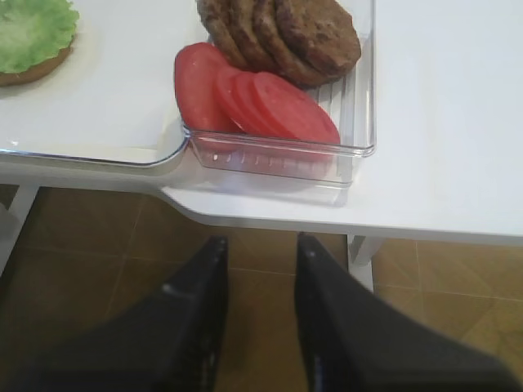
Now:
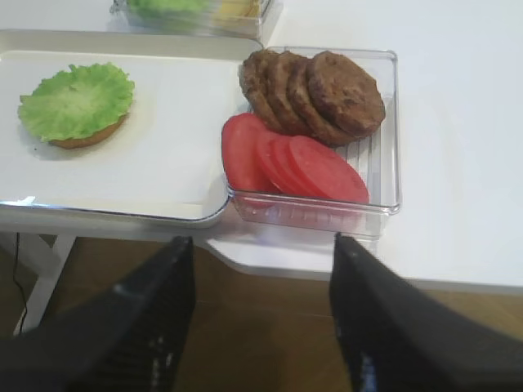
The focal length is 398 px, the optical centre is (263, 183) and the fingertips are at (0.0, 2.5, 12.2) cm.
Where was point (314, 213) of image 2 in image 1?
[280, 159]
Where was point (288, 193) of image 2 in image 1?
[252, 134]
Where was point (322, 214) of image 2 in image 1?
[289, 160]
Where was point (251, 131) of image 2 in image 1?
[210, 65]
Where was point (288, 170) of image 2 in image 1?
[252, 108]
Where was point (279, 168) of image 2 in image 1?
[241, 106]
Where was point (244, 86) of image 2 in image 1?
[203, 14]
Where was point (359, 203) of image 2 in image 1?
[330, 145]
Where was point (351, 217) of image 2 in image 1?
[321, 164]
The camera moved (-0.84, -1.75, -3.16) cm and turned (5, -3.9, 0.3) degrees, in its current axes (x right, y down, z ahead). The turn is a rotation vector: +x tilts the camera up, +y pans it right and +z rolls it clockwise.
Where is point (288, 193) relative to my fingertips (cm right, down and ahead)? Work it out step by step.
Same point in image 1: (252, 134)
Lens distortion: small
Corrected for the turn = (252, 134) rotated by (-5, 3.9, -0.3) degrees = (279, 169)
Parallax in y = 169 − 193 = -24 px
Pixels from centre = 169 − 183 = -14 px
Depth = (focal length × move down − pixels from centre × move ahead) / parallax = (398 × (-1.75) − (-14) × (-3.16)) / (-24) = (-696.5 − 44.24) / (-24) = -740.74 / (-24) = 30.9 cm
Right of the camera = (x − centre x) × depth / focal length = (288 − 263) × 30.9 / 398 = 1.9 cm
Down from the camera = (y − centre y) × depth / focal length = (193 − 183) × 30.9 / 398 = 0.8 cm
Offset = (right, down, depth) − fingertips = (1.9, 0.8, 30.9) − (0.0, 2.5, 12.2) = (1.9, -1.7, 18.7) cm
Between the fingers? no
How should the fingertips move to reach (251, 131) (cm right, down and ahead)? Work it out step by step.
Same point in image 1: (210, 65)
Lens distortion: small
Corrected for the turn = (210, 65) rotated by (-5, 3.9, -0.3) degrees = (238, 103)
Parallax in y = 103 − 131 = -28 px
Pixels from centre = 103 − 183 = -80 px
Depth = (focal length × move down − pixels from centre × move ahead) / parallax = (398 × (-1.75) − (-80) × (-3.16)) / (-28) = (-696.5 − 252.8) / (-28) = -949.3 / (-28) = 33.9 cm
Right of the camera = (x − centre x) × depth / focal length = (251 − 263) × 33.9 / 398 = -1.0 cm
Down from the camera = (y − centre y) × depth / focal length = (131 − 183) × 33.9 / 398 = -4.4 cm
Offset = (right, down, depth) − fingertips = (-1.0, -4.4, 33.9) − (0.0, 2.5, 12.2) = (-1.0, -6.9, 21.7) cm
Between the fingers? no
